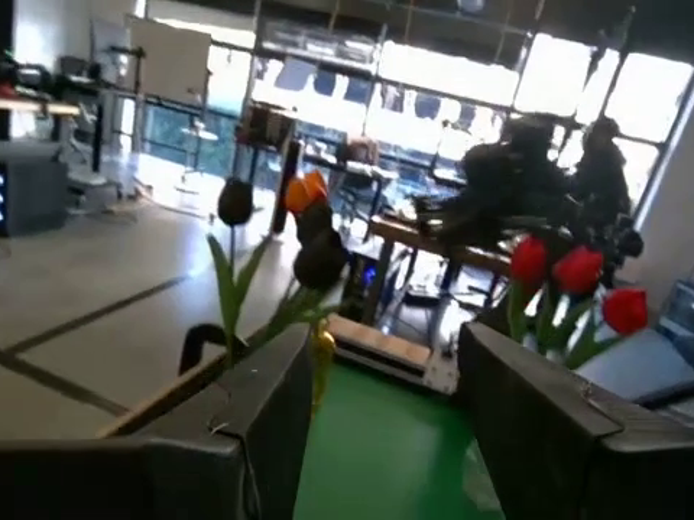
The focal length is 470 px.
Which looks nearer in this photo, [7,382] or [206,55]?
[7,382]

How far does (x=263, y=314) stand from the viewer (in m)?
2.780

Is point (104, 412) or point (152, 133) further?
point (152, 133)

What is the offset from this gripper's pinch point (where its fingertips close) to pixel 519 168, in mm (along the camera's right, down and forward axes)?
(186, -124, 421)

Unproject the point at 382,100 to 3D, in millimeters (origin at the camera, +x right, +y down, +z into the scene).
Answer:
(355, -1599, 4705)

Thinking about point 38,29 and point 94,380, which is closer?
point 94,380

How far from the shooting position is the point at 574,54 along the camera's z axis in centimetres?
436.8

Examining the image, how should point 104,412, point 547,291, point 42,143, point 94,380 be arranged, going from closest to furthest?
point 547,291, point 104,412, point 94,380, point 42,143

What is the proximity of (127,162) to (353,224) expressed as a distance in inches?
100.05

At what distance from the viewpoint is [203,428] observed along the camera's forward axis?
60 mm

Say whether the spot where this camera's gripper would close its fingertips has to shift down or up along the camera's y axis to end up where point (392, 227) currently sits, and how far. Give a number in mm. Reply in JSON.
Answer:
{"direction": "up", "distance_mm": 163}

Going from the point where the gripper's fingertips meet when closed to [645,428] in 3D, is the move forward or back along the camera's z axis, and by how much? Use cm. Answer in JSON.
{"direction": "back", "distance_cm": 4.9}

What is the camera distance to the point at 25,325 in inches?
82.92

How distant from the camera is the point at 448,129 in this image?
4676 mm

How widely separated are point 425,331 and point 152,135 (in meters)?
3.948

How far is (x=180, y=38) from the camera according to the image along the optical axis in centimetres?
465.8

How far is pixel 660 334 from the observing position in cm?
418.5

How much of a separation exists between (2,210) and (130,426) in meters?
3.078

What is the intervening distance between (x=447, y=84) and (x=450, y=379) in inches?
169.60

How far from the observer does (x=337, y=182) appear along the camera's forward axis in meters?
4.451

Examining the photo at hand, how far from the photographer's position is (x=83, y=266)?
2.817 m

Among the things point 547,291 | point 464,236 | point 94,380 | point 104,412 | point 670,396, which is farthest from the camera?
point 94,380

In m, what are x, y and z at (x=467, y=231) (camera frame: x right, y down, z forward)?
(0.135, -0.032, 0.527)

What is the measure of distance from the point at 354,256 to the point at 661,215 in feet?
11.930

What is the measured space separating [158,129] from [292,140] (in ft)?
6.342

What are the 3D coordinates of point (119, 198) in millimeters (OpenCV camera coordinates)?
(-2061, -556, 4212)

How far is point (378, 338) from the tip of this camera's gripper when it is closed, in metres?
0.851
